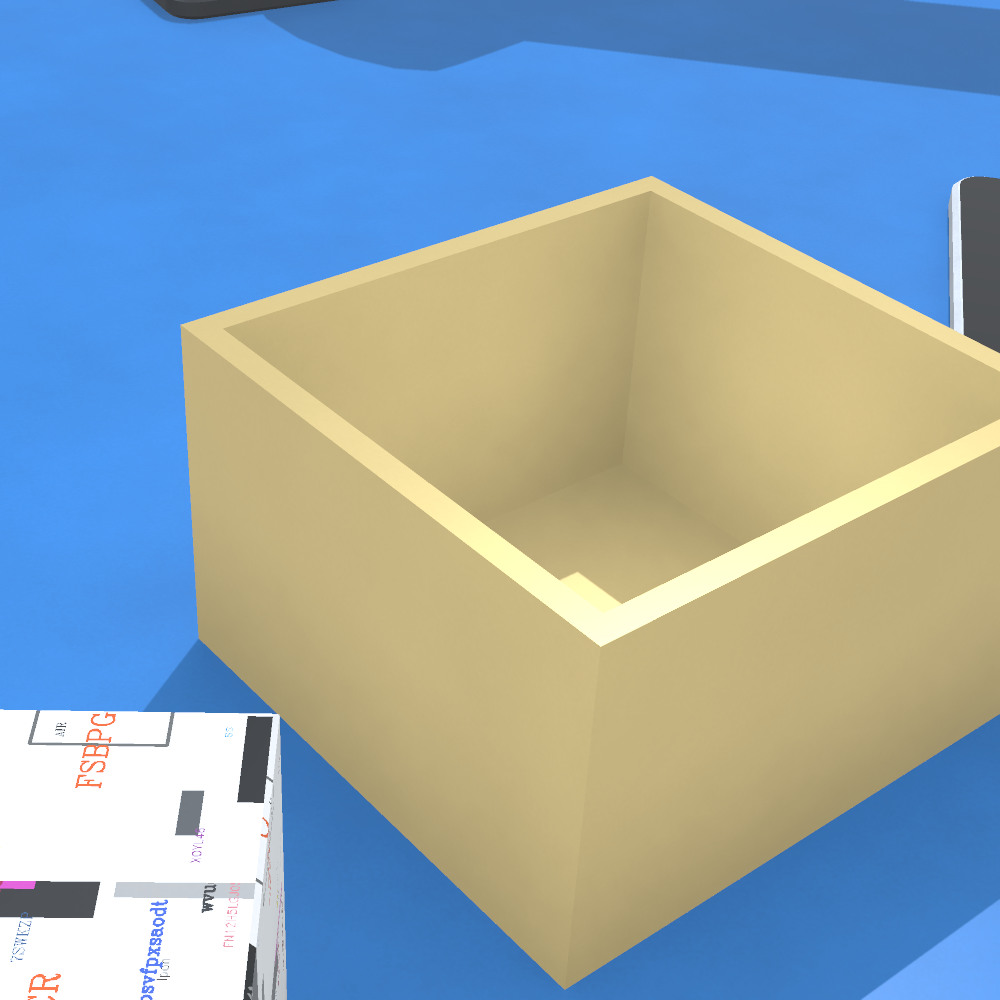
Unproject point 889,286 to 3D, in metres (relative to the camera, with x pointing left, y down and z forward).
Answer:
(-0.105, -0.057, 0.483)

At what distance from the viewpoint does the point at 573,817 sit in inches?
10.27

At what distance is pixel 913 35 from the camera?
648mm

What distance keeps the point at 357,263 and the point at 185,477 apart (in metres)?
0.11

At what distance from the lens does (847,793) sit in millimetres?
313

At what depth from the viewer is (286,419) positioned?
0.948 ft

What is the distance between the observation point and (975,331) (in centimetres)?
44.7

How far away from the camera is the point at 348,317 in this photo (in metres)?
0.33

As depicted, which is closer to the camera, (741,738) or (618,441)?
(741,738)

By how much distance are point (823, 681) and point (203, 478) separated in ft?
0.38

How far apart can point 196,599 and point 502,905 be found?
0.09 m

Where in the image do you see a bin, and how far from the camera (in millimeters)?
(620, 475), 395 millimeters

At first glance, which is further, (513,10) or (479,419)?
(513,10)

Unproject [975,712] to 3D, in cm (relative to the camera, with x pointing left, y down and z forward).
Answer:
(-8.8, 3.9, 33.2)

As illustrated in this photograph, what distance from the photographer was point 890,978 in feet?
0.94

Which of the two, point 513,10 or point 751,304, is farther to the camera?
point 513,10

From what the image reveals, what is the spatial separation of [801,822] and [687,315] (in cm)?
11.1

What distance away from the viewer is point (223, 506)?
0.32 metres
